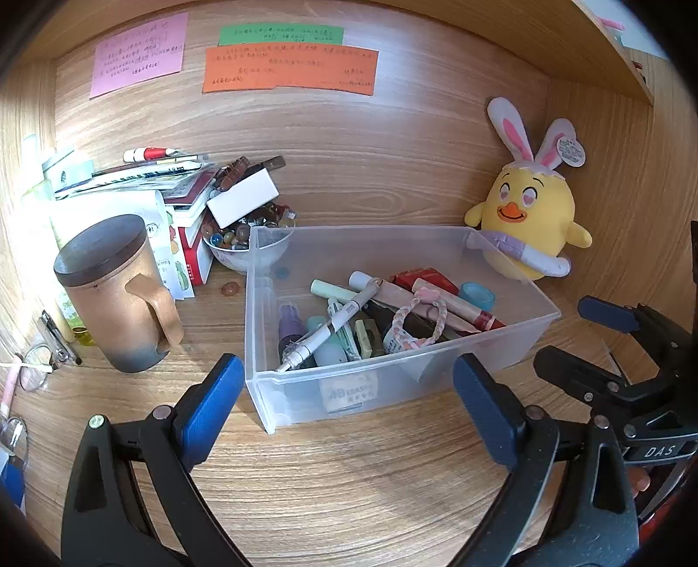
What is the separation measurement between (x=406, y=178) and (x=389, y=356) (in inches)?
11.66

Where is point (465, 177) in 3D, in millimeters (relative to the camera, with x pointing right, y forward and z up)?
(186, 376, 167)

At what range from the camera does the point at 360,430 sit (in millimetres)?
175

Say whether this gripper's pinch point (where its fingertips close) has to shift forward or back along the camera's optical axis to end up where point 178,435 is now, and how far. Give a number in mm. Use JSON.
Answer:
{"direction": "back", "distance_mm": 72}

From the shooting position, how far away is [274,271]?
0.893 ft

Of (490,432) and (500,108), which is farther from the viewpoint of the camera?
(500,108)

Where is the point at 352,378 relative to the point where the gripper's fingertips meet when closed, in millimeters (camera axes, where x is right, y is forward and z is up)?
(2, 9, -17)

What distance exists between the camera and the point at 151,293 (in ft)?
0.450

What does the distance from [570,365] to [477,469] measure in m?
0.116

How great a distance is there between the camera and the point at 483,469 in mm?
147

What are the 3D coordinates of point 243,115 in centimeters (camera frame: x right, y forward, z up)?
(-12.6, 25.7, 20.0)

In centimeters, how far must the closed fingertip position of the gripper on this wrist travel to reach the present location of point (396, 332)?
7.4

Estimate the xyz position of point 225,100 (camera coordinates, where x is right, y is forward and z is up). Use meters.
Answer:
(-0.146, 0.238, 0.216)

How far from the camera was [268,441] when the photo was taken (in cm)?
15.9

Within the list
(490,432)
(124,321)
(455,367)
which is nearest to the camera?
(490,432)

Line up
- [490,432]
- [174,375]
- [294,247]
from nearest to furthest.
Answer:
[490,432]
[174,375]
[294,247]

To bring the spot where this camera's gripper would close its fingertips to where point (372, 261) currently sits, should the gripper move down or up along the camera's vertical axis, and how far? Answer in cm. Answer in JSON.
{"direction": "up", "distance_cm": 5.7}

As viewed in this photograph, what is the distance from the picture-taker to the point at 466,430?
0.177m

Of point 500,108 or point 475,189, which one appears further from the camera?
point 475,189

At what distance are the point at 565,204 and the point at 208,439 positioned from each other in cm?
42.3

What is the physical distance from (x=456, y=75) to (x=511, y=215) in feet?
0.705

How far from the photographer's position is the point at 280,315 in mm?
228

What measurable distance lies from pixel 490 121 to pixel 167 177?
1.427 ft

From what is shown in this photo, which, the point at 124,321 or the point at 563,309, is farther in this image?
the point at 563,309

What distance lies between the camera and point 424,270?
0.292 m

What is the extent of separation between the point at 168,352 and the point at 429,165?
400 mm

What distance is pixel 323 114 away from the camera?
11.10 inches
